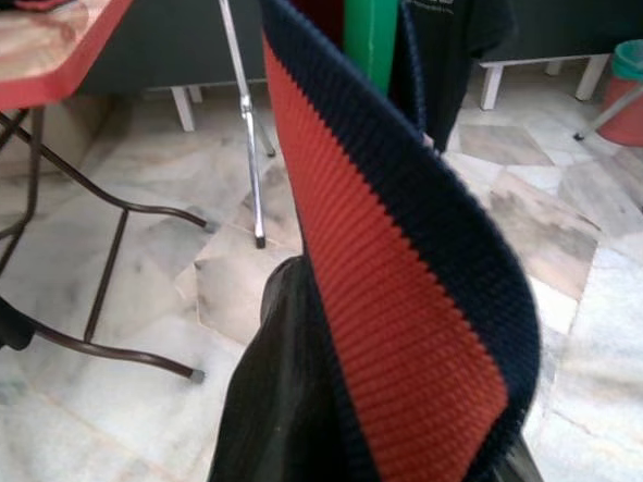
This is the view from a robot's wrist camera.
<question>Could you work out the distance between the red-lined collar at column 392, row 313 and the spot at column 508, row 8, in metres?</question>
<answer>0.911 metres</answer>
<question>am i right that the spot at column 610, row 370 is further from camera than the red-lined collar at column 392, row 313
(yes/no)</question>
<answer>Yes</answer>
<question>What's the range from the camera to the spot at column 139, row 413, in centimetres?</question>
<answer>81.4 centimetres</answer>
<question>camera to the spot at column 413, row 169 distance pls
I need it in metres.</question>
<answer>0.057 metres</answer>
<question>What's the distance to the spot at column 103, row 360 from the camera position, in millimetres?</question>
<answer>894 millimetres</answer>
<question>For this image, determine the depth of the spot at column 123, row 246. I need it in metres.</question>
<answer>1.136 metres</answer>
